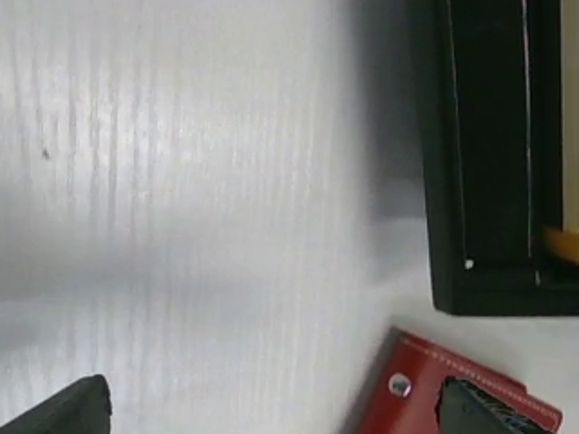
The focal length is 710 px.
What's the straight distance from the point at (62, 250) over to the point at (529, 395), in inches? Somewhere around 6.8 in.
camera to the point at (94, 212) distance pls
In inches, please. It's about 6.6 in away.
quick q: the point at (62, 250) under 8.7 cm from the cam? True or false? false
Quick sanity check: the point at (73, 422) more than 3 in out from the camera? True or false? true
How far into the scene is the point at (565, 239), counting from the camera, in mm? Somewhere near 178 mm.
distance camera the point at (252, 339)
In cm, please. It's about 19.6 cm away.
